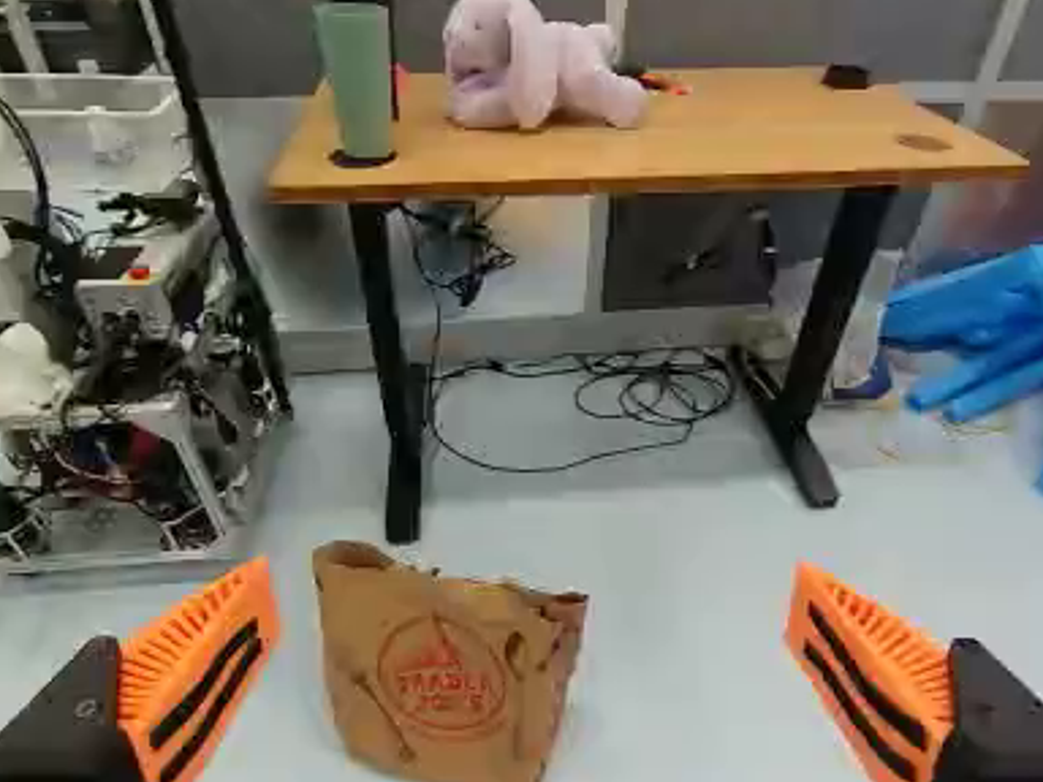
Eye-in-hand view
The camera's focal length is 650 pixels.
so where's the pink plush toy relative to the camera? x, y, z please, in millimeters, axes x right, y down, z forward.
(-16, -555, 939)
